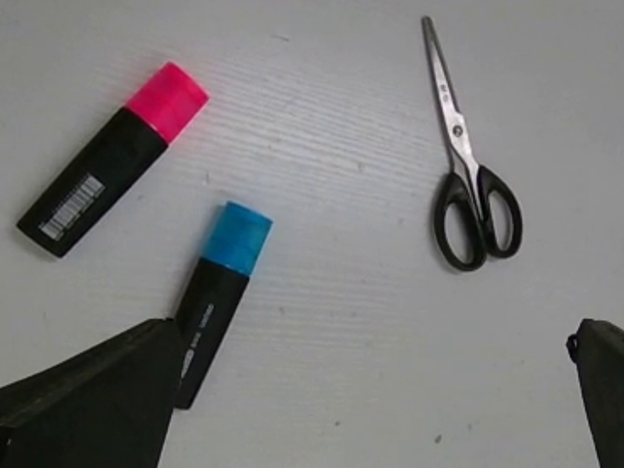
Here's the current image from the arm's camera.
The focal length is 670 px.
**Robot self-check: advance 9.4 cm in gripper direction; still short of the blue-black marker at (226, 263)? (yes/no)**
Yes

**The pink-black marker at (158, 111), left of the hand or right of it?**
left

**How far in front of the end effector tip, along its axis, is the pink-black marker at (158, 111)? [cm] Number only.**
17.0

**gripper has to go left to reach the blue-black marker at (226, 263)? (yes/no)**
Yes

